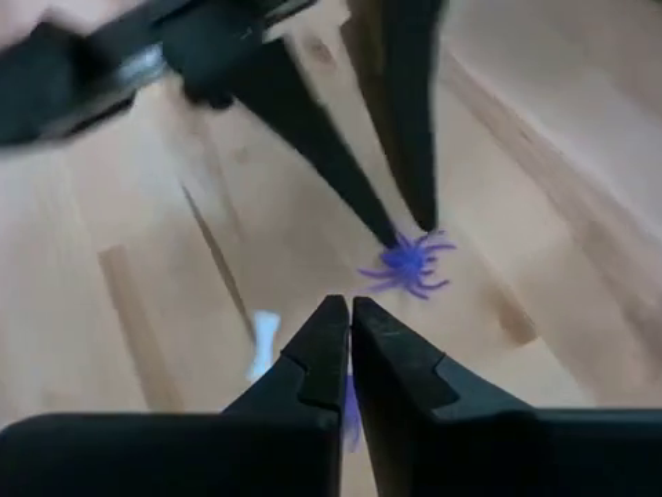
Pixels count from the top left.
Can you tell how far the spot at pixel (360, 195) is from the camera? 14 centimeters
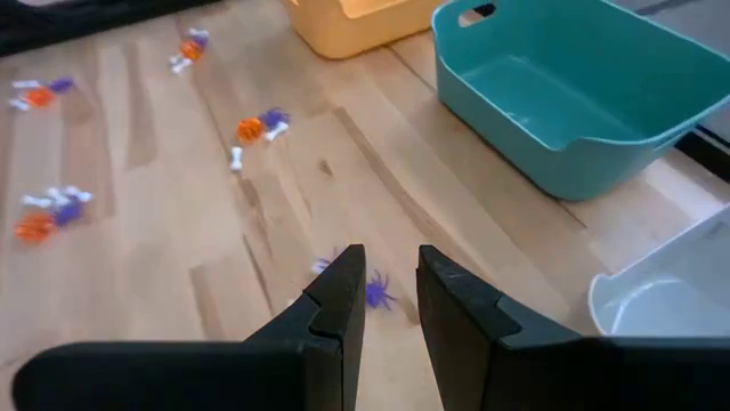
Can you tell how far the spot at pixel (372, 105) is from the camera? 37 centimeters
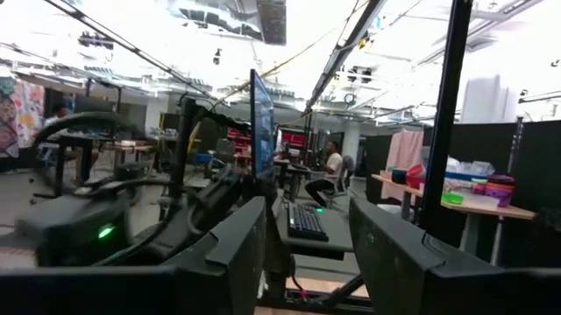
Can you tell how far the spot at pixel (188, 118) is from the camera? 110 centimeters
